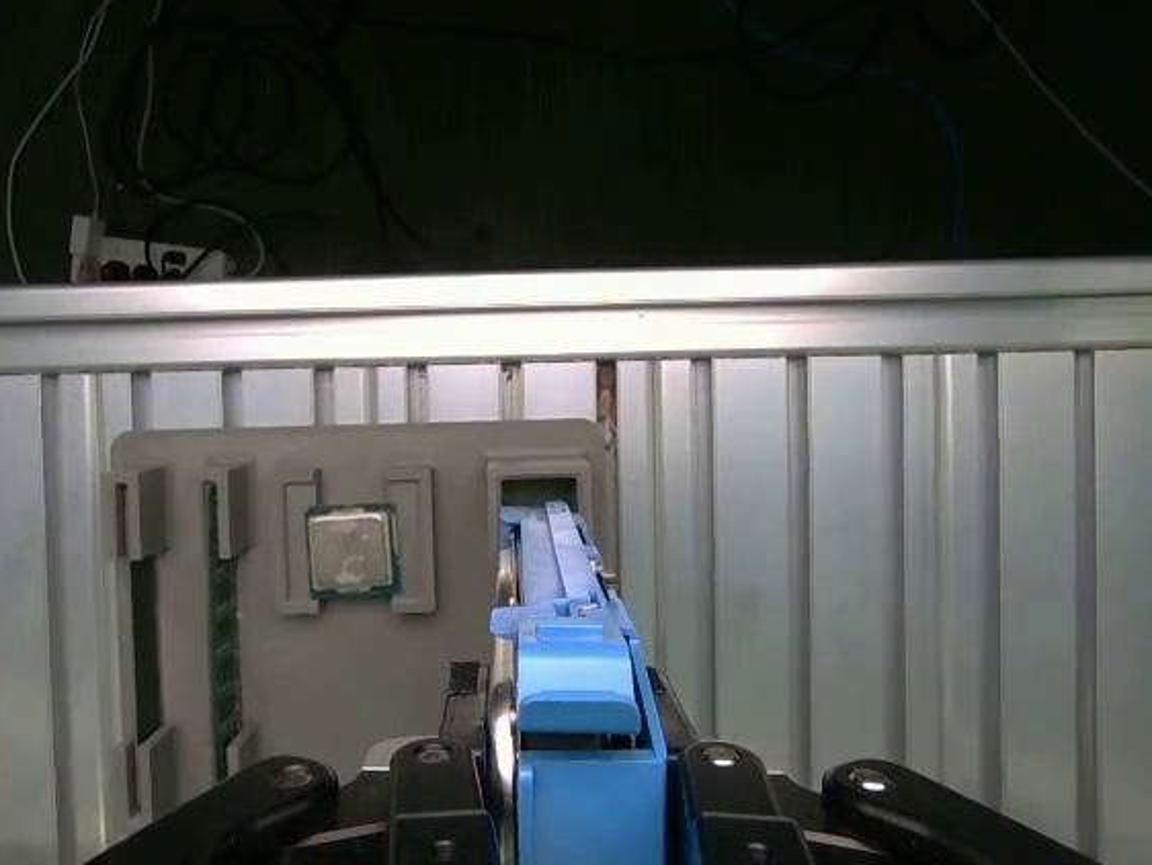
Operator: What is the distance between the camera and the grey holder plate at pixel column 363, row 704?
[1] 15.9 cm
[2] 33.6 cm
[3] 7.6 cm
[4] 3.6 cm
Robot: [2]
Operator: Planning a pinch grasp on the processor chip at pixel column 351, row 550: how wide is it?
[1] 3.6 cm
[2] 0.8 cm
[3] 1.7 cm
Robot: [1]
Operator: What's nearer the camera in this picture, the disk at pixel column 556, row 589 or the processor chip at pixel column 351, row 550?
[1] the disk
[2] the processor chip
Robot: [1]
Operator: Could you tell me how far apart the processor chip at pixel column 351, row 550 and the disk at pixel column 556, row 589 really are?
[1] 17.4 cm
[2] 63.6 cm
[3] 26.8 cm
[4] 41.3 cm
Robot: [1]
